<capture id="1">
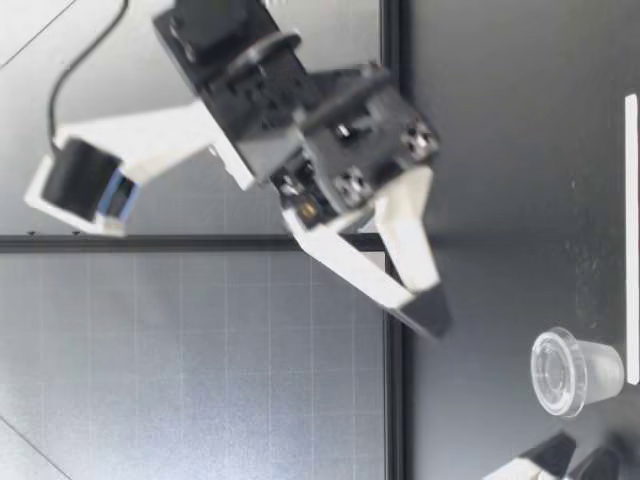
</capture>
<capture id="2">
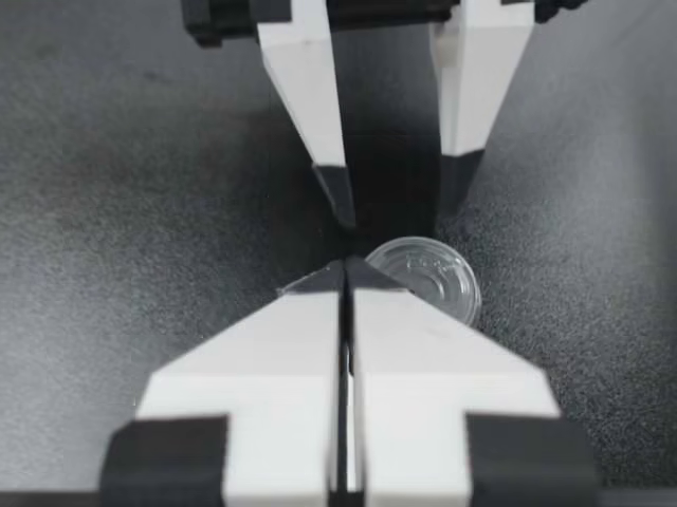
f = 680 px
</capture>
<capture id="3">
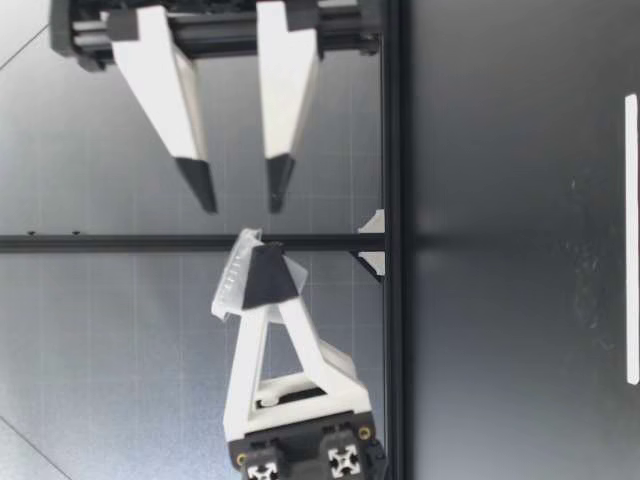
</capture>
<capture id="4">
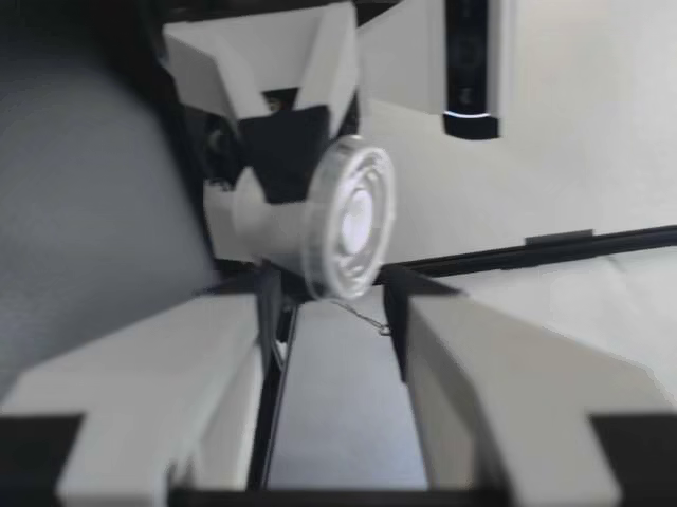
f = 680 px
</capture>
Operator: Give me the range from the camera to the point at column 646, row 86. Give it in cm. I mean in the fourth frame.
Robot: 77.8 centimeters.
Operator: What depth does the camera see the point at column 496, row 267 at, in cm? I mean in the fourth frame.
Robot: It's about 74.5 centimeters away.
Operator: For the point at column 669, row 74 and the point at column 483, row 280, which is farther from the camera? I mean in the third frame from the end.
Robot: Farther: the point at column 669, row 74
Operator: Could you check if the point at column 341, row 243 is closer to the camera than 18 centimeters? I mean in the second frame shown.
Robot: No
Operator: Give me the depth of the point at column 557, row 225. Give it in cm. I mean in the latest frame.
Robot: 74.8 centimeters from the camera.
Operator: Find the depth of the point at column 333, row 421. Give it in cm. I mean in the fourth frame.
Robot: Maybe 70.4 centimeters.
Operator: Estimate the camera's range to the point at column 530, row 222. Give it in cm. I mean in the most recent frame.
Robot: Roughly 75.3 centimeters from the viewpoint.
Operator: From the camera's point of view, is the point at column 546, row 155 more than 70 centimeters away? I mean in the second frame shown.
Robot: No
